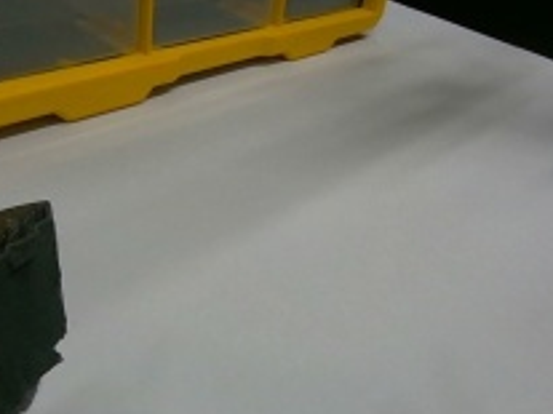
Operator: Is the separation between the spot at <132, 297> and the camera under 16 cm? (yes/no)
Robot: no
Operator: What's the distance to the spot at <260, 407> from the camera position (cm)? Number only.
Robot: 19.0
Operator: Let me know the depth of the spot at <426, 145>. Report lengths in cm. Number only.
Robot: 36.7
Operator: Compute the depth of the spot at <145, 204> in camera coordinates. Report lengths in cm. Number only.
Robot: 26.9
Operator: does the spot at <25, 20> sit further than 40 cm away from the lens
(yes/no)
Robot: no
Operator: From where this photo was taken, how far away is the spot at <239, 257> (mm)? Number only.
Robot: 248
